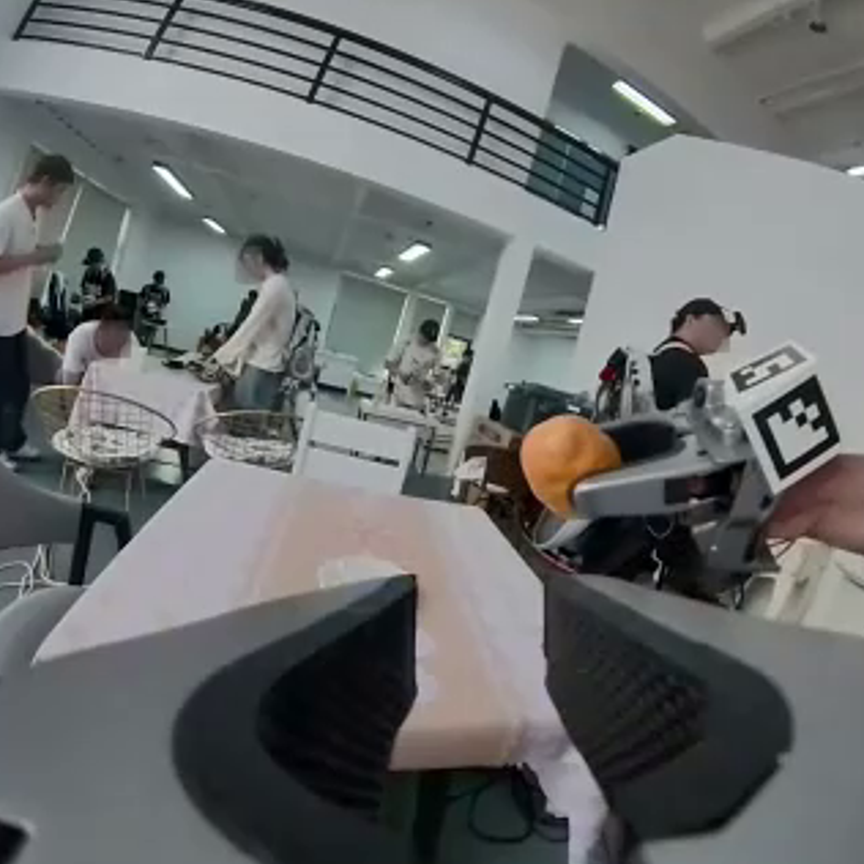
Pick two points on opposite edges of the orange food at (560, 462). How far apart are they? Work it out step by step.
Real size ≈ 6.4 cm
Endpoints: (532, 491), (596, 427)
Size in pixels = √((596 − 532)² + (491 − 427)²) = 91 px
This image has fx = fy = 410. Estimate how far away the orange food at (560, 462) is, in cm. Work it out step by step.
Distance from the camera = focal length × real size / size in pixels = 410 × 6.4 / 91 = 28.8 cm
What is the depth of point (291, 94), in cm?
284.3
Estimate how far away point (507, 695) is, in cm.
43.3
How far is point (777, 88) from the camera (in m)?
4.500
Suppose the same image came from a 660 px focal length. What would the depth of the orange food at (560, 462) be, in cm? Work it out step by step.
Distance from the camera = focal length × real size / size in pixels = 660 × 6.4 / 91 = 46.4 cm
